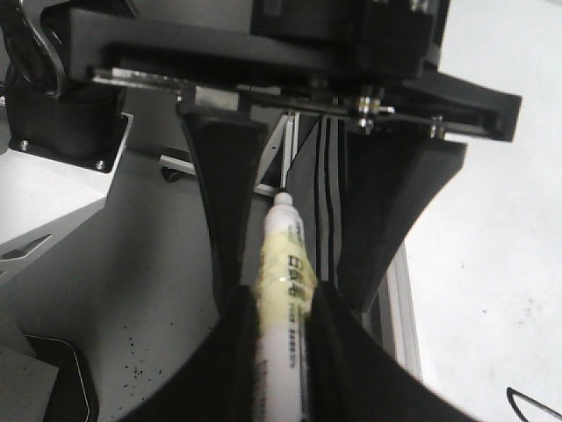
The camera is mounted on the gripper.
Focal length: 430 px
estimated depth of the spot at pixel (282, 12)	11.6 cm
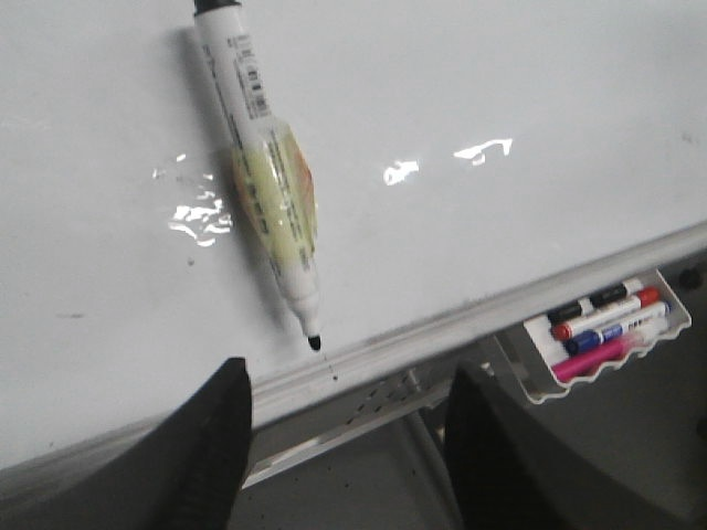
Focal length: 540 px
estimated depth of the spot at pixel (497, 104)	26.9 cm
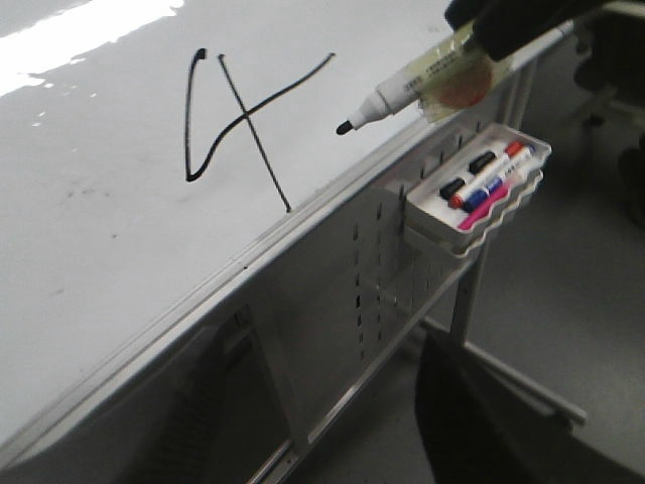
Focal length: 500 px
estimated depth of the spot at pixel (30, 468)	6.0 cm
